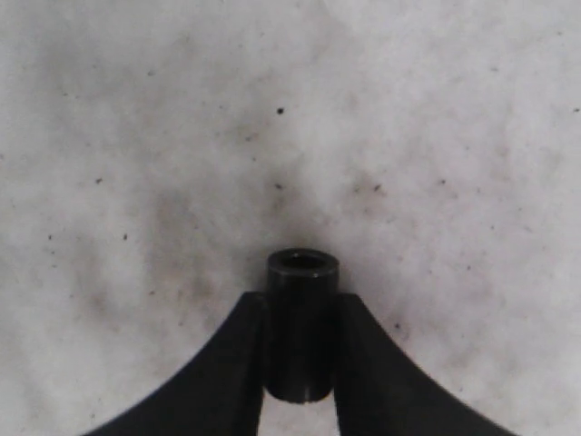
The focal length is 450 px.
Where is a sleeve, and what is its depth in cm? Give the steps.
Position in the image: (301, 331)
Edge pixels: (302, 248), (302, 402)
Apparent size = 402 - 248 = 154 px
True size: about 3.7 cm
Distance = focal length * true size / apparent size = 450 * 3.7 / 154 = 10.8 cm
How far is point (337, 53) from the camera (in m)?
0.114
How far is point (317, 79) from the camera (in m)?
0.115
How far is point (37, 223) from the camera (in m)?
0.123
